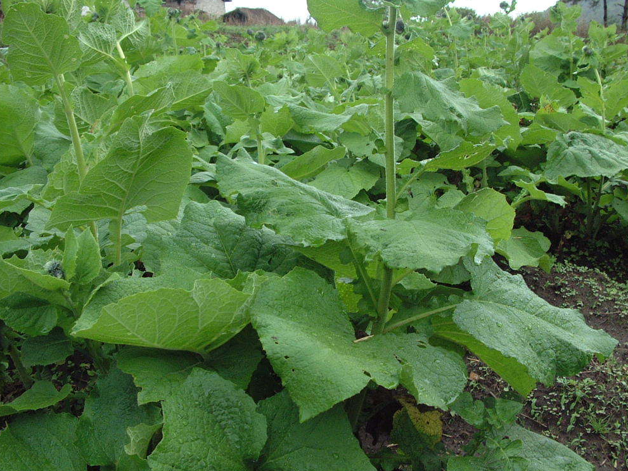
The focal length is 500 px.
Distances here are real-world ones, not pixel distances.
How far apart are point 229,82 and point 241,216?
1.65 meters

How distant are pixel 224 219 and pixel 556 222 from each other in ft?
7.83

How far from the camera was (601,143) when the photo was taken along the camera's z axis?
8.37 ft

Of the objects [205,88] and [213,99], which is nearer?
[205,88]

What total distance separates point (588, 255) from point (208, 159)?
89.1 inches

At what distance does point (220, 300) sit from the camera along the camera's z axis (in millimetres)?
998

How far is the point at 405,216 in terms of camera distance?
124 cm

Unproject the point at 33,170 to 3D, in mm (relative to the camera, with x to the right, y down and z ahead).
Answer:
(-1086, -252, 1995)

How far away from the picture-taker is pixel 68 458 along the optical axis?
3.90 ft

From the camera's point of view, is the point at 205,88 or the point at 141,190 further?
the point at 205,88

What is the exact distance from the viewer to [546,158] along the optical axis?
2.80 m

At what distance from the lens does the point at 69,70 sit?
1.43 meters

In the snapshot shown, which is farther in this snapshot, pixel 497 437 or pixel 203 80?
pixel 203 80

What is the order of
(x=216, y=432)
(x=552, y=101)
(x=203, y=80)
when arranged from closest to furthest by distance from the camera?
(x=216, y=432) < (x=203, y=80) < (x=552, y=101)

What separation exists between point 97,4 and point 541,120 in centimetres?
261

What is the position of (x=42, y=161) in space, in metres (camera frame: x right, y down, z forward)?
(-1.11, -0.30, 2.10)

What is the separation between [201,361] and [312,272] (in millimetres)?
345

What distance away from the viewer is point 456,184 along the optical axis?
3289 millimetres

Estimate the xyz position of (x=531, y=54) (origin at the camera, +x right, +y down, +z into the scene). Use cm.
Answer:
(215, -178, 482)

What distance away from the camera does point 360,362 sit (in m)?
0.99

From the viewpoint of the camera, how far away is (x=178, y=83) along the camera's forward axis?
1.60 meters

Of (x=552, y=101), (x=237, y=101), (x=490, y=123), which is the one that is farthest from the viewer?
(x=552, y=101)
